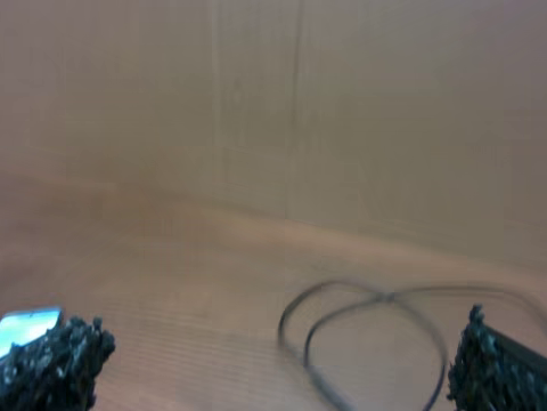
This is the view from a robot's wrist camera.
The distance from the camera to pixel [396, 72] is 52 centimetres.
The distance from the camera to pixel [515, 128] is 50 centimetres.
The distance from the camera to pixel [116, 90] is 69 centimetres.
